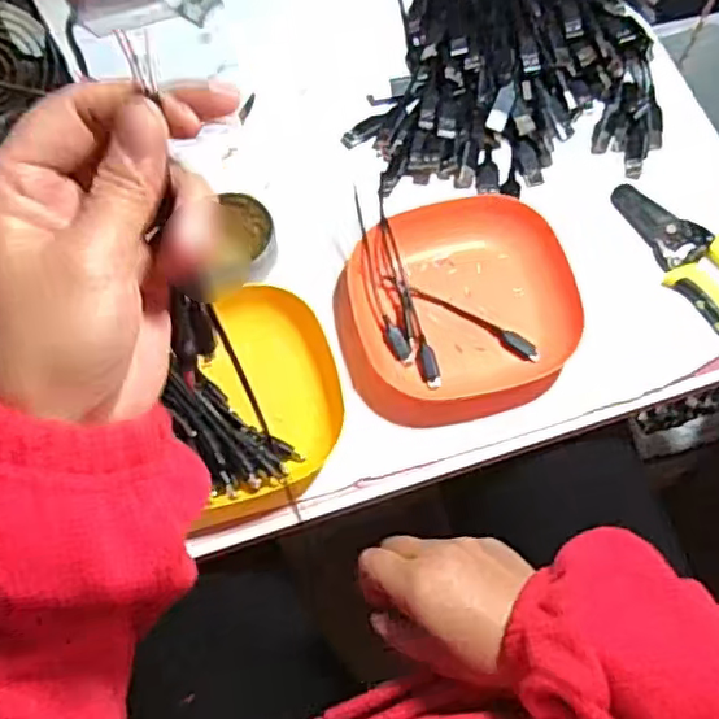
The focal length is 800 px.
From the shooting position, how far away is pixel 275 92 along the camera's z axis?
24.55 inches

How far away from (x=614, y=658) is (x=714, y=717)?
4.9 cm

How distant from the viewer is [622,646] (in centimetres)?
37.1

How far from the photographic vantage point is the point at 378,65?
2.055ft

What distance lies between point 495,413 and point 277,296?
0.512 ft

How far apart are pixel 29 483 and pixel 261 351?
0.266 metres

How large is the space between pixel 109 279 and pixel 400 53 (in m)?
0.439

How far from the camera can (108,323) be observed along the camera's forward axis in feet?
0.840

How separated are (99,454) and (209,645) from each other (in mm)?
301

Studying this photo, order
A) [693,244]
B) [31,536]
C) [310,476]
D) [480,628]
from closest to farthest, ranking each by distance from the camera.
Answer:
[31,536] → [480,628] → [310,476] → [693,244]

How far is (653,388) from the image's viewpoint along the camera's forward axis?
1.630ft

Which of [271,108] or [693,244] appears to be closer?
[693,244]

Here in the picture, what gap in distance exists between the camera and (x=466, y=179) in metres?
0.570

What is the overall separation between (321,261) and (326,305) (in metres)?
0.034

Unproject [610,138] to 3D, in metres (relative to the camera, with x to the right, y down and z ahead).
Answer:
(0.178, -0.156, 0.573)

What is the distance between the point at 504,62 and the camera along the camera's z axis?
0.585 meters

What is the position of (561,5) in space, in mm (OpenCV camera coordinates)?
(146, -255, 591)

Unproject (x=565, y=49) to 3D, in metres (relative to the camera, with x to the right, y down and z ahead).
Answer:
(0.149, -0.222, 0.587)

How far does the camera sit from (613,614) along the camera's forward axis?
380mm

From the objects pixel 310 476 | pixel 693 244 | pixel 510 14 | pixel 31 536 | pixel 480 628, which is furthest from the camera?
pixel 510 14

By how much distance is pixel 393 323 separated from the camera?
0.520 m

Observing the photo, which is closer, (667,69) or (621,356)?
(621,356)
